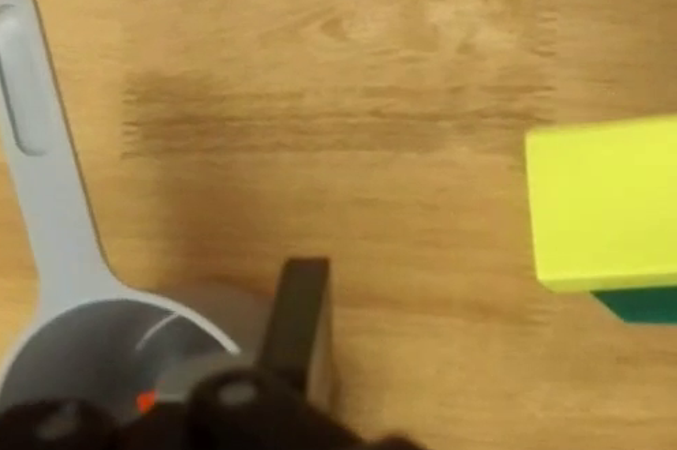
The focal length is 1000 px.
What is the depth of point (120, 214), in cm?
32.1
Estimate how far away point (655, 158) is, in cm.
17.7
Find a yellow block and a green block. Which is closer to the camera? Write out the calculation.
Yellow block: at (627, 201), depth ~ 17.8 cm
Green block: at (669, 307), depth ~ 20.4 cm
Depths: 17.8 < 20.4
Closer: yellow block
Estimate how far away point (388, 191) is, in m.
0.300
